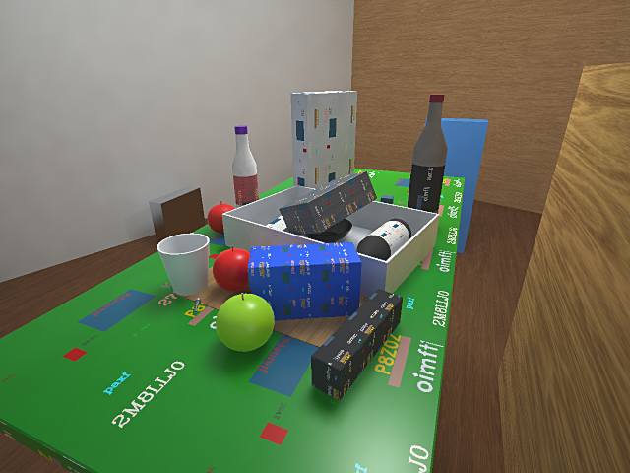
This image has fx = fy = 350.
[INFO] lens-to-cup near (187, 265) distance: 57.0 centimeters.
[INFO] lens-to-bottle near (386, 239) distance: 66.3 centimeters.
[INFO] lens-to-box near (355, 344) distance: 42.3 centimeters.
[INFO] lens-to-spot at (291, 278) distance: 50.9 centimeters.
